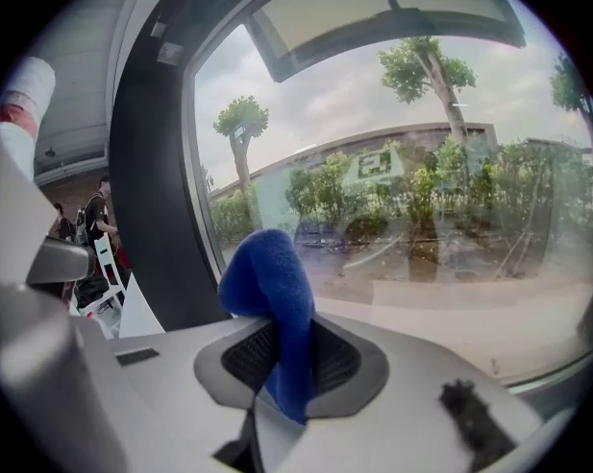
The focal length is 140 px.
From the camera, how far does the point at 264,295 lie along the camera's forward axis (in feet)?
0.334

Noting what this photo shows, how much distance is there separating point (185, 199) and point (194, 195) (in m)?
0.018

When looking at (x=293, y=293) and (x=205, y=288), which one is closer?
(x=293, y=293)

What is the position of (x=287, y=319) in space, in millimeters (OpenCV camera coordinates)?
(-5, 52, 83)

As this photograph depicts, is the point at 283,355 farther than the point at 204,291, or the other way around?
the point at 204,291

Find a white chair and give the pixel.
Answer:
(106, 257)

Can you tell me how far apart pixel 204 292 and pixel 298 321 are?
220 millimetres

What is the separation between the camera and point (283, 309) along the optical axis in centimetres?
8.5

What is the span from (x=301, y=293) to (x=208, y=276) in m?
0.216

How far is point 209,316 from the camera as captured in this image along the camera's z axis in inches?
8.79

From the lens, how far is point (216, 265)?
24.4 cm

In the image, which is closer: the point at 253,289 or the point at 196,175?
the point at 253,289

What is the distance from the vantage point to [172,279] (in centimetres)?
18.1

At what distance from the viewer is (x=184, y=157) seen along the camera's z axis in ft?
0.615

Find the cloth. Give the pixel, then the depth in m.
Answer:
(272, 301), 0.090 m

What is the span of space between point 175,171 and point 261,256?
22.1 cm

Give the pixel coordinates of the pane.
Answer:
(419, 205)

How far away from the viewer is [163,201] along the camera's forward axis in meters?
0.170

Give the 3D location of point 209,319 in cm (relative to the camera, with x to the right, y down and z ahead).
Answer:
(-16.1, 15.3, 22.3)

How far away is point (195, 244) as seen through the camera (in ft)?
0.702
